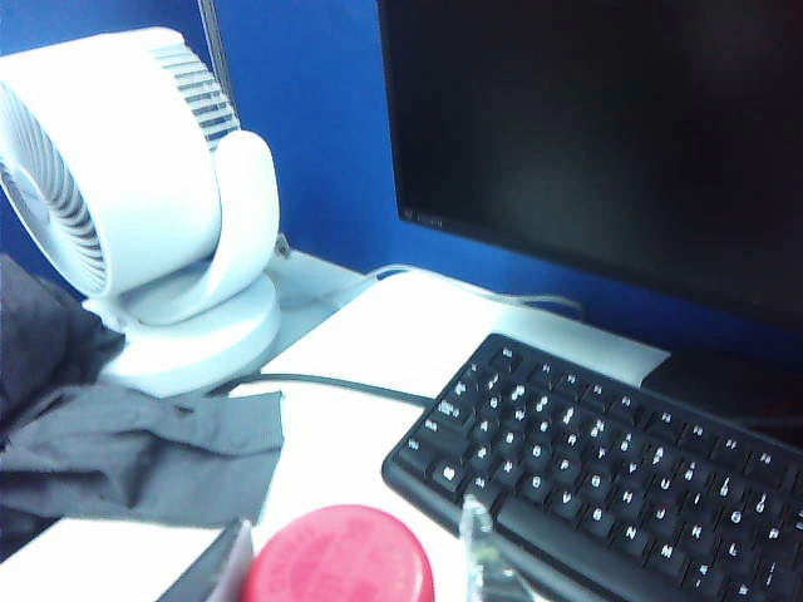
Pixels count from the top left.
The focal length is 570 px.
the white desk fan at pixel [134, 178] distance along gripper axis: 13.1 in
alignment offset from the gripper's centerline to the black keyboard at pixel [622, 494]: 5.2 in right, then 7.5 in down
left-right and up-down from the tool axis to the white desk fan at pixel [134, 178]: 7.7 in left, then 2.4 in down
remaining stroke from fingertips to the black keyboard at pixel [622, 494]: 6.6 in
